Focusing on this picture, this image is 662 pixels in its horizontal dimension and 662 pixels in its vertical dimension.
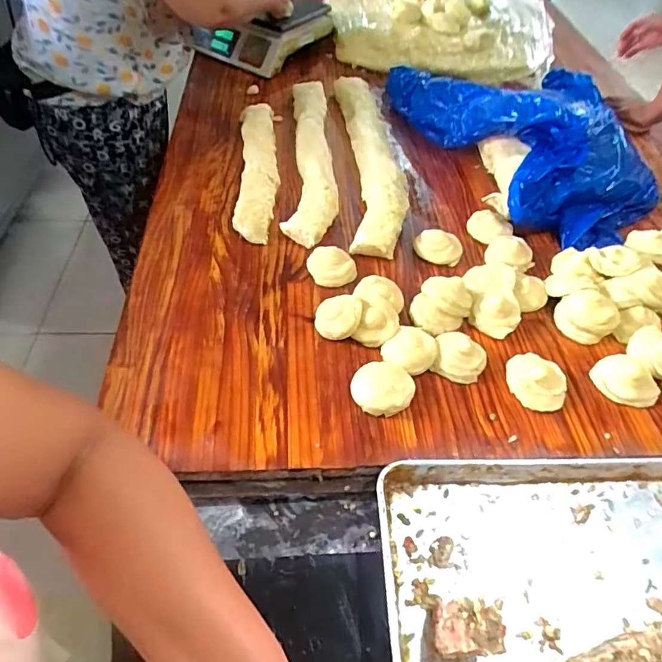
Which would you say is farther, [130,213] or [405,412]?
[130,213]

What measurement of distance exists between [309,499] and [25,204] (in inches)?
78.86

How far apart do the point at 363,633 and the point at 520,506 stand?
9.84 inches

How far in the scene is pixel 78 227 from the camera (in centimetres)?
197.2

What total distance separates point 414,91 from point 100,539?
3.971ft

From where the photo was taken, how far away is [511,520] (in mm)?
605

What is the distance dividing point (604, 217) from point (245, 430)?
31.28 inches

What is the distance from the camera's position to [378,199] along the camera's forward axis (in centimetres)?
91.5

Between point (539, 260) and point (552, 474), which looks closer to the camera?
point (552, 474)

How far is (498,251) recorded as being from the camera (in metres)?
0.845

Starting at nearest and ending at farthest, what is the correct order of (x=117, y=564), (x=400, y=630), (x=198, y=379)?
(x=117, y=564)
(x=400, y=630)
(x=198, y=379)

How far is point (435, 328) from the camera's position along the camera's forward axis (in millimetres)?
757

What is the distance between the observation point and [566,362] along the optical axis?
2.372ft

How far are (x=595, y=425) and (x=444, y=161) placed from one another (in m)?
0.673

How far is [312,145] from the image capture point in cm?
102.4

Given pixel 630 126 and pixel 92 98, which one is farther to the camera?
pixel 630 126

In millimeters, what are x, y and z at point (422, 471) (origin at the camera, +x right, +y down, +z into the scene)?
(116, 177, 607)

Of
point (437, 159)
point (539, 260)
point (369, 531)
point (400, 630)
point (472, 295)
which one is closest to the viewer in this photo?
point (400, 630)

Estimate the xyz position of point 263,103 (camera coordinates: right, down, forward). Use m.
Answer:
(-0.156, -0.528, 1.115)

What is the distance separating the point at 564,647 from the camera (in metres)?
0.520

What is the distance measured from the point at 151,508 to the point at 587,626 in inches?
20.21

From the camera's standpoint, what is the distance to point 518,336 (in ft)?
2.452

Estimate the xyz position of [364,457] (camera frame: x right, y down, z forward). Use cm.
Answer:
(4.3, 16.2, 61.6)
